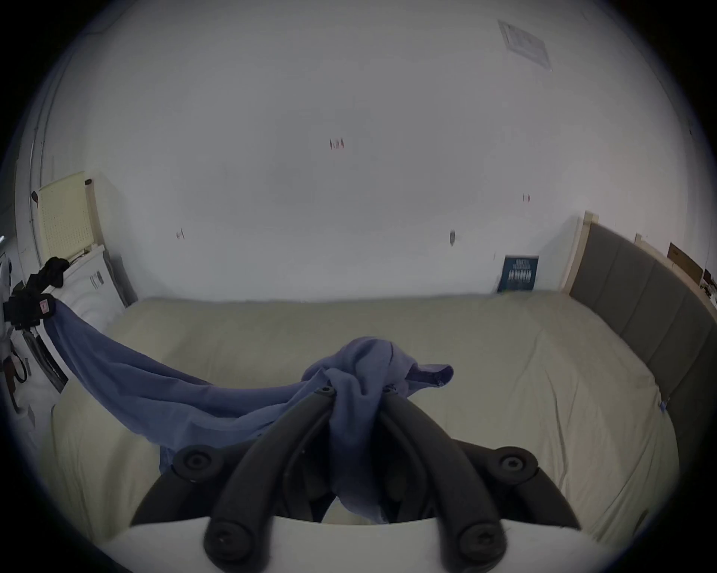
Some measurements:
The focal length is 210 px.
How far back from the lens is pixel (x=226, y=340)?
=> 49.6 centimetres
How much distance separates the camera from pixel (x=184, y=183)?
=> 51.6 centimetres
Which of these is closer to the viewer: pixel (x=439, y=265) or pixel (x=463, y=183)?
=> pixel (x=463, y=183)
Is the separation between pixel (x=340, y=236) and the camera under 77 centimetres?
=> yep
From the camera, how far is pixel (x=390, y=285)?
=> 68.0 centimetres
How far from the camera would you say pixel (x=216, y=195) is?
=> 54.4 centimetres
